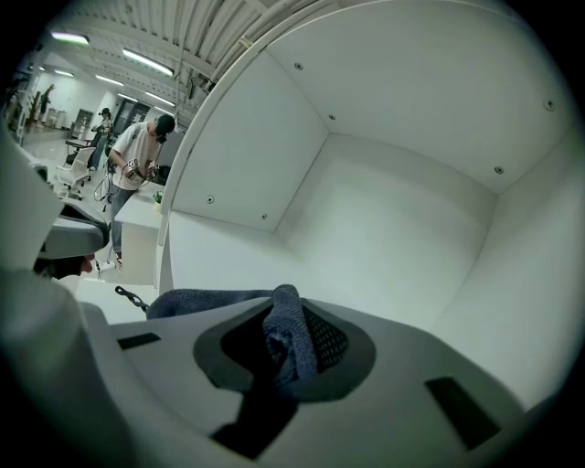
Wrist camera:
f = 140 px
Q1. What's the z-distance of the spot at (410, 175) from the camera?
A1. 19 centimeters

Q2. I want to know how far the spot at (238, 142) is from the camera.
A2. 20 centimeters

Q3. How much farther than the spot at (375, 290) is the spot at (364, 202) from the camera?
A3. 3 centimeters

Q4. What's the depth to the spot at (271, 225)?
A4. 35 centimeters

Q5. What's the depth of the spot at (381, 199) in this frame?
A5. 22 centimeters

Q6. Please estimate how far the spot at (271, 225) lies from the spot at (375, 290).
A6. 27 centimeters

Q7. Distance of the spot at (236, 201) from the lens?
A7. 25 centimeters

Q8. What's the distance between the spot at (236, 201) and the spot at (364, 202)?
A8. 24 centimeters

